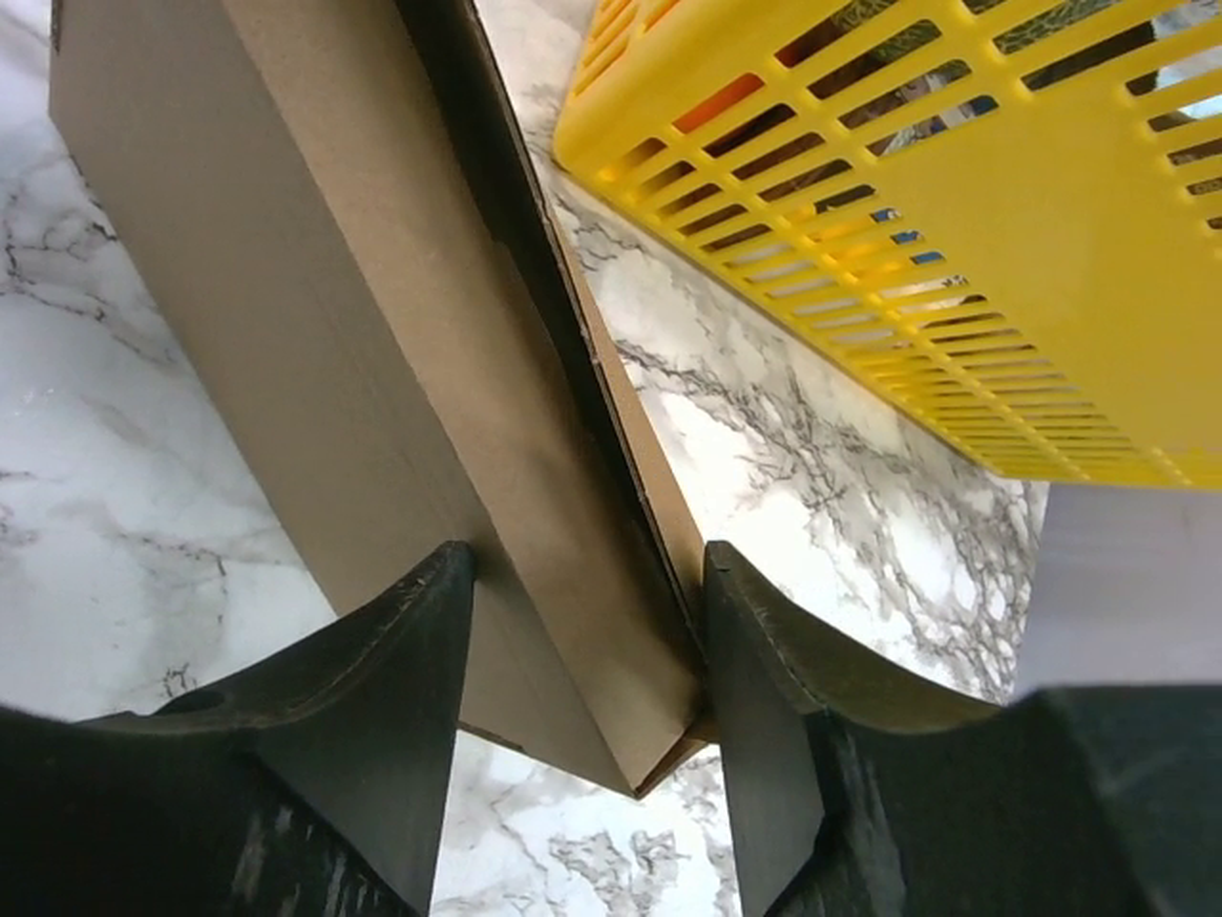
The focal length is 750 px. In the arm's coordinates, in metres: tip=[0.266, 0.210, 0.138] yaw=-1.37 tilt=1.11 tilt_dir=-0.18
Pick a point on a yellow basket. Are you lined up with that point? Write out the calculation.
Yellow basket: at (1012, 272)
Going straight down, the gripper lands at: (585, 561)
Offset right in the picture ≈ 0.190 m
Offset up in the picture ≈ 0.100 m
Picture right, in the arm's axes = (cos(yaw), sin(yaw)) = (cos(-1.37), sin(-1.37)) = (0.199, -0.980)
Picture up, in the arm's axes = (-sin(yaw), cos(yaw)) = (0.980, 0.199)
Move = offset right × picture right + offset up × picture up = 0.190 × (0.199, -0.980) + 0.100 × (0.980, 0.199) = (0.136, -0.166) m
Target = tip + move = (0.266, 0.210) + (0.136, -0.166) = (0.402, 0.044) m
Distance to move = √(0.136² + (-0.166)²) = 0.215 m
Lined up (within 0.02 m)? 0.215 ≥ 0.02, so no
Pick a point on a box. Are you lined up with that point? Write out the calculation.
Box: at (308, 170)
Going straight down, the gripper lands at: (585, 561)
Offset right in the picture ≈ -0.055 m
Offset up in the picture ≈ 0.064 m
Picture right, in the arm's axes = (cos(yaw), sin(yaw)) = (cos(-1.37), sin(-1.37)) = (0.199, -0.980)
Picture up, in the arm's axes = (-sin(yaw), cos(yaw)) = (0.980, 0.199)
Move = offset right × picture right + offset up × picture up = -0.055 × (0.199, -0.980) + 0.064 × (0.980, 0.199) = (0.052, 0.067) m
Target = tip + move = (0.266, 0.210) + (0.052, 0.067) = (0.318, 0.277) m
Distance to move = √(0.052² + 0.067²) = 0.085 m
Lined up (within 0.02 m)? 0.085 ≥ 0.02, so no
